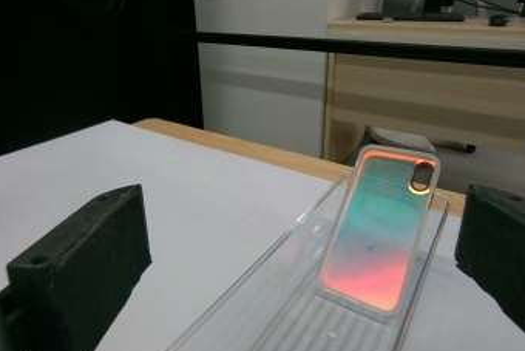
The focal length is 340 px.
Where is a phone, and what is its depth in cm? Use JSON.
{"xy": [371, 252], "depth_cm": 29.0}
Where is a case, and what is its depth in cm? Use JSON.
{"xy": [272, 320], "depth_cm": 26.8}
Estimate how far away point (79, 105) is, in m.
1.34
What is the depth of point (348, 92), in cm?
146.6
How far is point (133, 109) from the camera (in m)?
1.54
